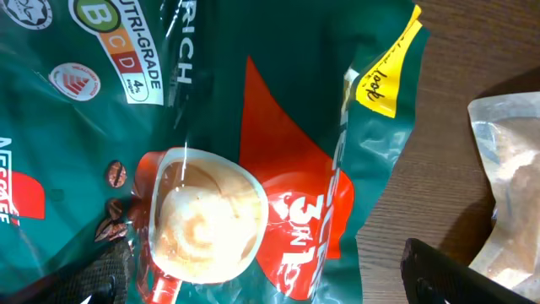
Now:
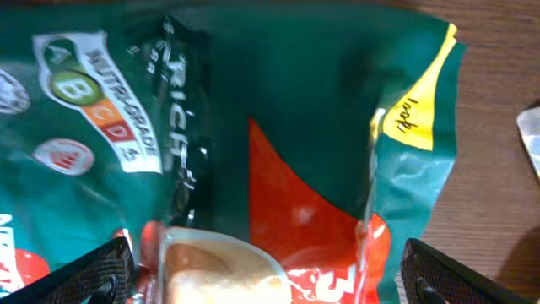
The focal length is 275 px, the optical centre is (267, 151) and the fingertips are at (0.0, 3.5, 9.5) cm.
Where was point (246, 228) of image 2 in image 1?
[237, 154]
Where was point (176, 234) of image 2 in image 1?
[175, 153]
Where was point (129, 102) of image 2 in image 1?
[142, 34]
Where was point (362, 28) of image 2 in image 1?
out of view
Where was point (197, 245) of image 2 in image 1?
[193, 163]
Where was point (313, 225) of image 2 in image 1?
[292, 155]
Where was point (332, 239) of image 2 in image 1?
[306, 168]
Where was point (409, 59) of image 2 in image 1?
[379, 28]
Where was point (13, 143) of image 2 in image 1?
[30, 62]
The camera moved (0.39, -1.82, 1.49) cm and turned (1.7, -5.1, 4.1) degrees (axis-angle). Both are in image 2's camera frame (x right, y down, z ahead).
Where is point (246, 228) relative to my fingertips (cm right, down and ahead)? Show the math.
Match in image 1: (237, 154)
Lens distortion: small
Corrected for the turn = (237, 154) rotated by (-1.7, 5.1, -4.1) degrees = (262, 163)
Shift in y = 163 − 228 = -65 px
Pixels from centre = 163 − 151 = 12 px
Depth = (focal length × move down − pixels from centre × move ahead) ÷ shift = (275 × (-1.82) − 12 × 1.49) ÷ (-65) = (-500.5 − 17.88) ÷ (-65) = -518.38 ÷ (-65) = 8.0 cm
Right of the camera = (x − centre x) × depth ÷ focal length = (246 − 267) × 8.0 ÷ 275 = -0.6 cm
Down from the camera = (y − centre y) × depth ÷ focal length = (228 − 151) × 8.0 ÷ 275 = 2.2 cm
From the fingertips = (right, down, depth) − fingertips = (-0.6, 2.2, 8.0) − (0.0, 3.5, 9.5) = (-0.6, -1.3, -1.5) cm
Between the fingers? maybe
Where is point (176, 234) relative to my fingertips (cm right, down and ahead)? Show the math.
Match in image 1: (175, 153)
Lens distortion: small
Corrected for the turn = (175, 153) rotated by (-1.7, 5.1, -4.1) degrees = (202, 167)
Shift in y = 167 − 234 = -67 px
Pixels from centre = 167 − 151 = 16 px
Depth = (focal length × move down − pixels from centre × move ahead) ÷ shift = (275 × (-1.82) − 16 × 1.49) ÷ (-67) = (-500.5 − 23.84) ÷ (-67) = -524.34 ÷ (-67) = 7.8 cm
Right of the camera = (x − centre x) × depth ÷ focal length = (176 − 267) × 7.8 ÷ 275 = -2.6 cm
Down from the camera = (y − centre y) × depth ÷ focal length = (234 − 151) × 7.8 ÷ 275 = 2.4 cm
From the fingertips = (right, down, depth) − fingertips = (-2.6, 2.4, 7.8) − (0.0, 3.5, 9.5) = (-2.6, -1.1, -1.7) cm
Between the fingers? maybe
